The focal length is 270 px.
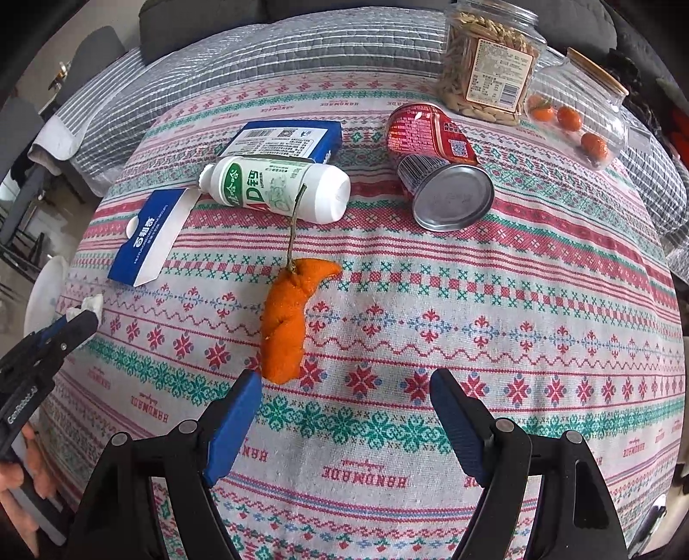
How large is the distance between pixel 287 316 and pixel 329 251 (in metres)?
0.052

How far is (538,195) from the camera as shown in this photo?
15.9 centimetres

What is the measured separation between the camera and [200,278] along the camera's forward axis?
0.159 m

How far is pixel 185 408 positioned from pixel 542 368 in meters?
0.208

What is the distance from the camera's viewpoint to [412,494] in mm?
101

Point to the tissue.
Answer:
(91, 304)

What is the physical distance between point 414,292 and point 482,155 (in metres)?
0.149

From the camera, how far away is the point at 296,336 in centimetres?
12.4

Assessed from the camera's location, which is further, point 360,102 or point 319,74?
point 319,74

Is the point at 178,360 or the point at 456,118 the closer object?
the point at 178,360

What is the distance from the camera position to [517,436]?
63mm

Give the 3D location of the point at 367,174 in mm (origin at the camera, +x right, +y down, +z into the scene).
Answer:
(15, -93, 177)

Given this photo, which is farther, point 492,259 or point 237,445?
point 492,259

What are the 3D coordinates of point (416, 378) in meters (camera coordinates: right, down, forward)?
(0.034, 0.037, 0.124)

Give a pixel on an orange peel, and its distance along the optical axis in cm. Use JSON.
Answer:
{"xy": [287, 328], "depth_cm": 12.3}

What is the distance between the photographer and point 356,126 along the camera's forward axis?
20.4 cm

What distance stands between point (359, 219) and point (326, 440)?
5.10 inches

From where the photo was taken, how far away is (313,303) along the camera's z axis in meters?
0.145

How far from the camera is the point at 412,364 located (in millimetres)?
126
